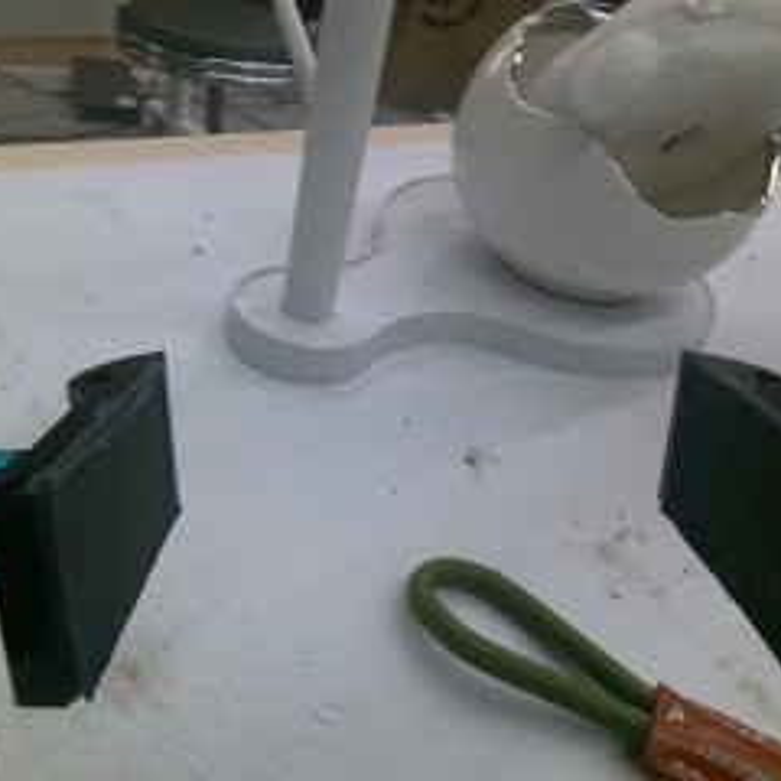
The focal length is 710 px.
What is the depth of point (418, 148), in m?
0.456
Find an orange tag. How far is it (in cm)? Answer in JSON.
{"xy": [704, 746], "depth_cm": 15.8}
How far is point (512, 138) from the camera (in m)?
0.267
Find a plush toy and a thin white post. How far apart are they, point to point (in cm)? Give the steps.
Plush toy: pixel (691, 73), depth ≈ 23.4 cm
Thin white post: pixel (340, 125), depth ≈ 21.8 cm
Gap in the image plane ≈ 12.0 cm
Depth gap = 23.4 - 21.8 = 1.6 cm
Distance = sqrt(gap in the image plane^2 + depth gap^2) = sqrt(12.0^2 + 1.6^2) = 12.1 cm
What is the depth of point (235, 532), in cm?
19.4
